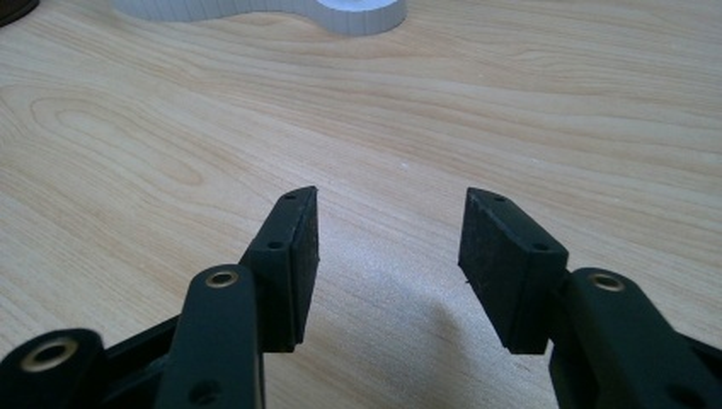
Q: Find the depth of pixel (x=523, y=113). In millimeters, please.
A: 175 millimeters, roughly.
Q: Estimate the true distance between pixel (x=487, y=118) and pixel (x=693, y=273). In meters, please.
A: That's roughly 0.096 meters.
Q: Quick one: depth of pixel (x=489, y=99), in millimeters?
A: That's 182 millimeters.
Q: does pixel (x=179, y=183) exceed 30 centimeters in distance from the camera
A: Nope
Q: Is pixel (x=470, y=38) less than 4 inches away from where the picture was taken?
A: Nope
